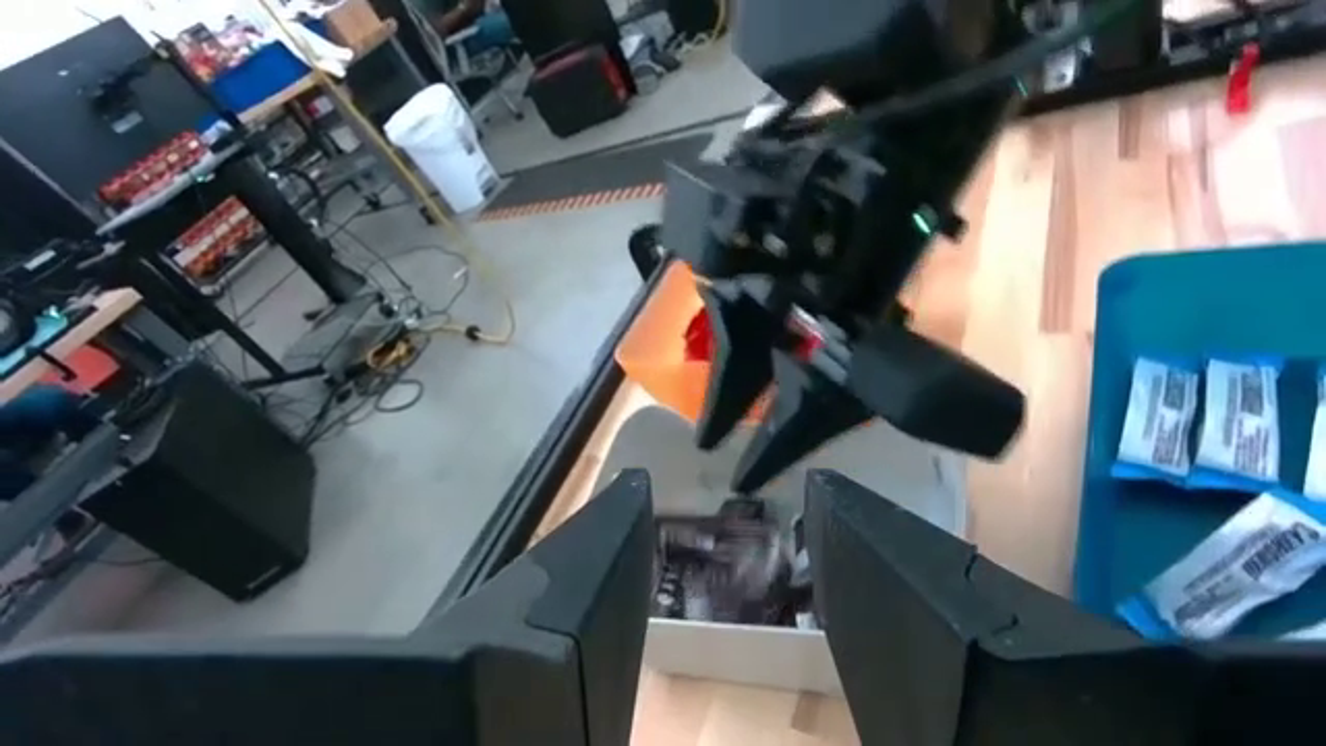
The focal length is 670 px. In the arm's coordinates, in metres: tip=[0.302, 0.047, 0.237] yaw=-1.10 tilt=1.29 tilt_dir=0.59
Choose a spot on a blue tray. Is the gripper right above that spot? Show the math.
Blue tray: pixel (1231, 301)
Where the gripper would land: below the picture
Offset right in the picture: about 0.211 m
Offset up in the picture: about 0.210 m
Picture right, in the arm's axes = (cos(yaw), sin(yaw)) = (cos(-1.10), sin(-1.10)) = (0.454, -0.891)
Picture up, in the arm's axes = (-sin(yaw), cos(yaw)) = (0.891, 0.454)
Move = offset right * picture right + offset up * picture up = 0.211 * (0.454, -0.891) + 0.210 * (0.891, 0.454) = (0.283, -0.093) m
Goal = tip + move = (0.302, 0.047) + (0.283, -0.093) = (0.585, -0.046) m
Distance to move = sqrt(0.283^2 + (-0.093)^2) = 0.298 m
Lined up (within 0.02 m)? 0.298 >= 0.02, so no
